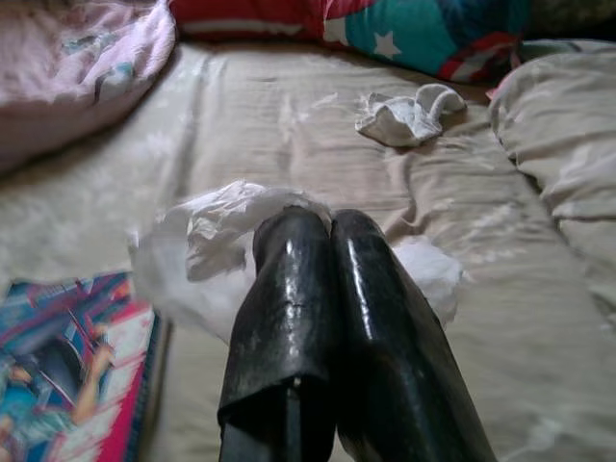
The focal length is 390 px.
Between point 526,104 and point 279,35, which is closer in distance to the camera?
point 526,104

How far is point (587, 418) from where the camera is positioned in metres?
0.291

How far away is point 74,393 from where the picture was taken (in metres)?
0.287

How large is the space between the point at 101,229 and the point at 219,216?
1.322ft

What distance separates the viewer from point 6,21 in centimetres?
101.0

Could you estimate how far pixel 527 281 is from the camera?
0.393 m

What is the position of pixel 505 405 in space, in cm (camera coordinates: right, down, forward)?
(15.6, 13.9, 30.0)

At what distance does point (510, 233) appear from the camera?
0.451 meters

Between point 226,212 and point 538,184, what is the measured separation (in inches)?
19.49

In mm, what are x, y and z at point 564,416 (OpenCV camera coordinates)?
(198, 144, 294)

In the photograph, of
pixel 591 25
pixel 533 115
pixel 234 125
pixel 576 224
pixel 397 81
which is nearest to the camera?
pixel 576 224

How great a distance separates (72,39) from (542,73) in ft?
3.201

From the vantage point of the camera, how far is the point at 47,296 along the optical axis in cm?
36.5

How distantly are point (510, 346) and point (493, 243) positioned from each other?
13.6cm

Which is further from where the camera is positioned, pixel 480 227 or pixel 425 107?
pixel 425 107

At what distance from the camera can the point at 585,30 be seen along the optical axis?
2.881 feet

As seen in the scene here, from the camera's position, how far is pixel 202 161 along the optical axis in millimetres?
565

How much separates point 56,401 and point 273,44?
869mm

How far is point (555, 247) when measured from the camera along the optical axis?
0.425 meters

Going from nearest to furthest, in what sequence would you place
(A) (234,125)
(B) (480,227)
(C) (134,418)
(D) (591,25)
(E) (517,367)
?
(C) (134,418)
(E) (517,367)
(B) (480,227)
(A) (234,125)
(D) (591,25)

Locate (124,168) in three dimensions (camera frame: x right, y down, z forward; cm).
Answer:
(-26.3, -8.7, 55.1)

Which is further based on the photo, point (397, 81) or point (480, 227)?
point (397, 81)

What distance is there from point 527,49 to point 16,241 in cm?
90.7
